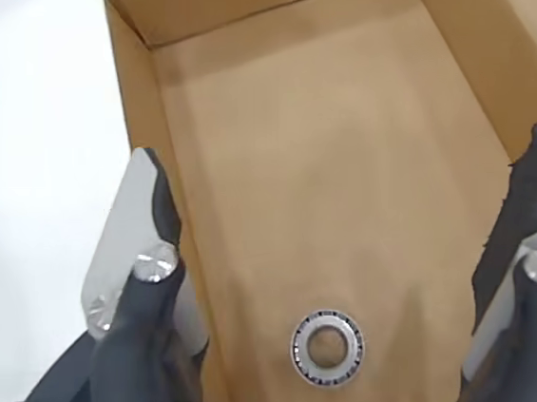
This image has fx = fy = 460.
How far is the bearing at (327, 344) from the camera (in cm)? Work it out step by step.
Real span ≈ 3.7 cm
Opposite edges: (327, 310), (327, 388)
Apparent span = 388 − 310 = 78 px
Distance from the camera = focal length × real span ÷ apparent span = 460 × 3.7 ÷ 78 = 21.8 cm
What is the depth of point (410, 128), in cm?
28.9
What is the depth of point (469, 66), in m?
0.293
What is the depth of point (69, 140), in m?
0.307
